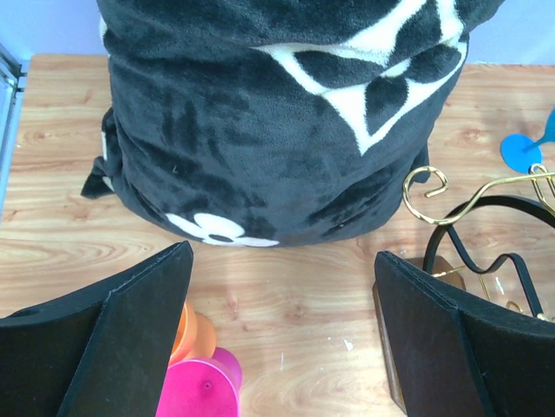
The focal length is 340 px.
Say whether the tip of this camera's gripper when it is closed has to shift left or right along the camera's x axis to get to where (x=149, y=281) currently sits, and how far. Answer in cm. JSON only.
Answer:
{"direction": "left", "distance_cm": 4.0}

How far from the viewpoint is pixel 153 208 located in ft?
1.249

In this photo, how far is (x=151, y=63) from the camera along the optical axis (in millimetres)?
219

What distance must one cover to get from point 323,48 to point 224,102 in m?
0.072

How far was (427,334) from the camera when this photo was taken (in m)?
0.093

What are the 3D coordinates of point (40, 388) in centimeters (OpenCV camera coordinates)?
(-4.5, 3.3, 6.2)

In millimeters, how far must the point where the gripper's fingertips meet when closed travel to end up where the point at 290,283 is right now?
345

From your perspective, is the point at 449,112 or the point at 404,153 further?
the point at 449,112

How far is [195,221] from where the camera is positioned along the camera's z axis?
35.0cm

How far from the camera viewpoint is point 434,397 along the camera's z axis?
0.089m

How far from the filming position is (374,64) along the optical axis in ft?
0.628

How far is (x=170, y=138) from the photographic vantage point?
26.6 cm

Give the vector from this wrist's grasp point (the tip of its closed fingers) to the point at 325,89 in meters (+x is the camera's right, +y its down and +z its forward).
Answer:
(0.026, -0.091, 0.050)

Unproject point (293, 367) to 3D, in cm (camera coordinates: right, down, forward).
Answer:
(1.4, 20.8, 45.2)

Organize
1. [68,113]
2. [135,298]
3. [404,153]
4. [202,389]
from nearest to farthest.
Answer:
1. [135,298]
2. [202,389]
3. [404,153]
4. [68,113]

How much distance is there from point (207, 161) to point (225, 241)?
131mm

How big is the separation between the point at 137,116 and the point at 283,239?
0.189 meters

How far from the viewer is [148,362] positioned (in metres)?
0.105

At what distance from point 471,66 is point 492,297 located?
423 mm

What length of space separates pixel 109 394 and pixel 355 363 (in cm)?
43.5

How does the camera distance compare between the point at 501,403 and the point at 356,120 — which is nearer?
the point at 501,403

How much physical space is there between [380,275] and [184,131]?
0.596ft

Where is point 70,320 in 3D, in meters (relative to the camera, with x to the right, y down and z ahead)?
(-0.042, 0.022, 0.067)

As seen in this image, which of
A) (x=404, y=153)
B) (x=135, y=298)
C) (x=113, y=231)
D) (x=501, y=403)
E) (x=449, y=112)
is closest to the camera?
(x=501, y=403)

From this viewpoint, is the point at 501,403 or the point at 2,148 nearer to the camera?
the point at 501,403

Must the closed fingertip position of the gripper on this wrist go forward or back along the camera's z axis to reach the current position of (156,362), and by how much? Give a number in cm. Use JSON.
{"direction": "back", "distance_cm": 3.8}

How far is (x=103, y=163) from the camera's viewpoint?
42.6 centimetres
